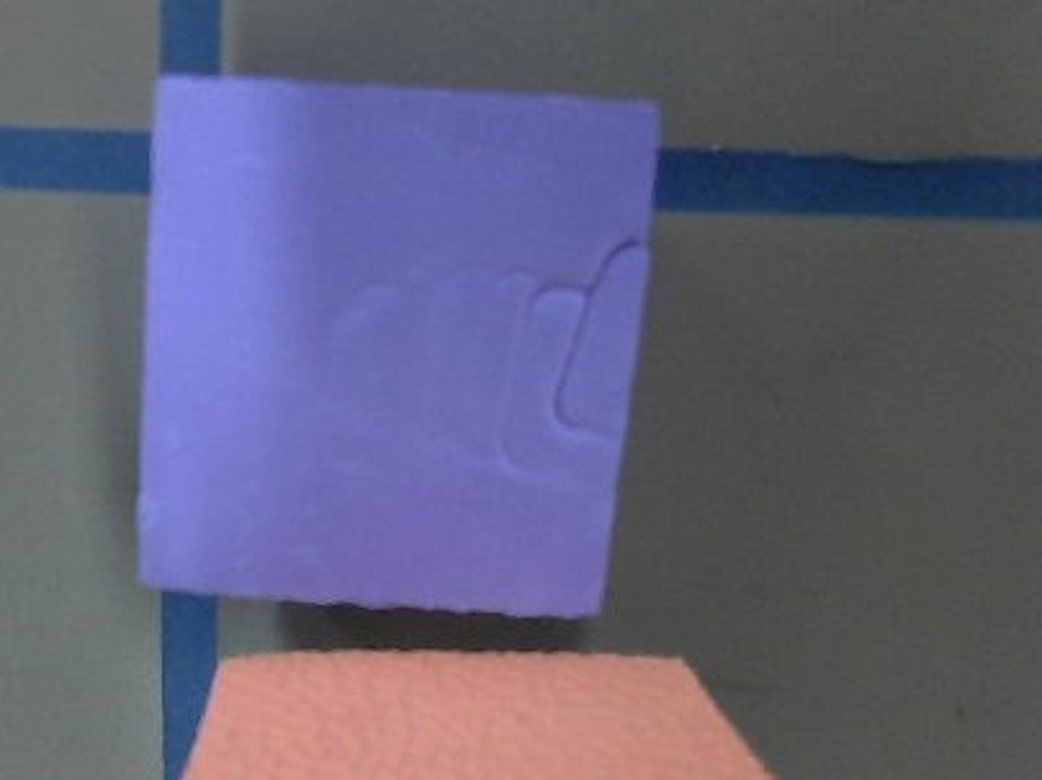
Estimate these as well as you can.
If the blue tape crossing were stacked directly on top of the purple block at x=402, y=341, which way would the blue tape crossing have to shift sideways in the image: left or right?
a: left
b: right
Answer: b
For someone being photographed and looking back at this camera, is the blue tape crossing on their left or right?
a: right
b: left
Answer: a
